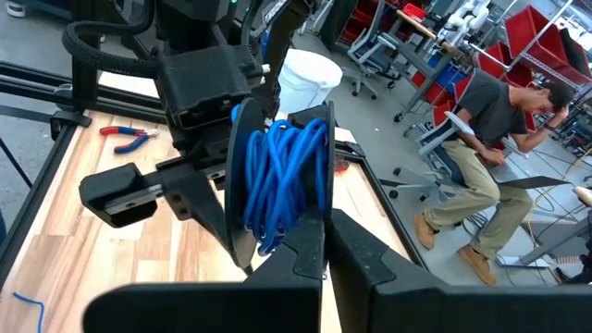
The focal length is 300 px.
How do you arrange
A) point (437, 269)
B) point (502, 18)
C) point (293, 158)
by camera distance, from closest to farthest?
point (293, 158), point (437, 269), point (502, 18)

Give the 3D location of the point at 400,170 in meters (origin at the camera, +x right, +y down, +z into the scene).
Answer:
(0.912, 0.021, 2.637)

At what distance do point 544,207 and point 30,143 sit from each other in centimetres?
450.3

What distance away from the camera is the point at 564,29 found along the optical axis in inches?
103.52

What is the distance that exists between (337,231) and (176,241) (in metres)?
0.47

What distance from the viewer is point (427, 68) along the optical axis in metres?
3.40

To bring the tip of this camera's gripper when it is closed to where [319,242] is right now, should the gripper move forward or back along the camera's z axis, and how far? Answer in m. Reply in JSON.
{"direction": "back", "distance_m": 0.033}

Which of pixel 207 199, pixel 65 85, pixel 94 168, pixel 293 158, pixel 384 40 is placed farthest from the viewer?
pixel 384 40

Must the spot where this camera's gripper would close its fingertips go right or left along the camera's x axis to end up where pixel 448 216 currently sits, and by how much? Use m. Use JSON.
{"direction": "right", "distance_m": 1.032}

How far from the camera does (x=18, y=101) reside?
4.887 feet

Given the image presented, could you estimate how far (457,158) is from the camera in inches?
79.51

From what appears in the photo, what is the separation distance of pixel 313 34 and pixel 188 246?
14.890 feet

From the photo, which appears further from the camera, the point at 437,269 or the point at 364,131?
the point at 364,131

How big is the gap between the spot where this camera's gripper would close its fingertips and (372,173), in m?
0.81

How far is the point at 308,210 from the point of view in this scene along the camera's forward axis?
10.3 cm

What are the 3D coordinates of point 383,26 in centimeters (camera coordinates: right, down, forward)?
(110.5, -182.4, 382.9)

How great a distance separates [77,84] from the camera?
0.57m

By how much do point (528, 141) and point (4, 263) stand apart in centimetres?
280.3

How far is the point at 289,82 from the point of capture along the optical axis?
1864 mm

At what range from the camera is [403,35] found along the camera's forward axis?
151.54 inches

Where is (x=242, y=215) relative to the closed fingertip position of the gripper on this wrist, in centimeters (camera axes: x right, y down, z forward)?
(-3.2, 0.0, 1.0)

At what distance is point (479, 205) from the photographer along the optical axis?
188.7 cm

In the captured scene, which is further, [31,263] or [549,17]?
[549,17]

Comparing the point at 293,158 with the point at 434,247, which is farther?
the point at 434,247

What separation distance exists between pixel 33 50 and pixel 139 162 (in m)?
1.91

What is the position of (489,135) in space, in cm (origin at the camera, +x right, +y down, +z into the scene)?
(136.3, -23.2, 210.5)

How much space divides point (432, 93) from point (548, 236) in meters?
1.77
